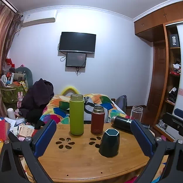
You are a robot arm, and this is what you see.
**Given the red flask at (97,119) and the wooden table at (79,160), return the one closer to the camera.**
the wooden table

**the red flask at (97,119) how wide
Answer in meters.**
approximately 0.058 m

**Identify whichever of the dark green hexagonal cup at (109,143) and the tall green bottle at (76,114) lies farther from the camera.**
the tall green bottle

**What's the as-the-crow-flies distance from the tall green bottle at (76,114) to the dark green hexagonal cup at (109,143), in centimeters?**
approximately 17.6 cm

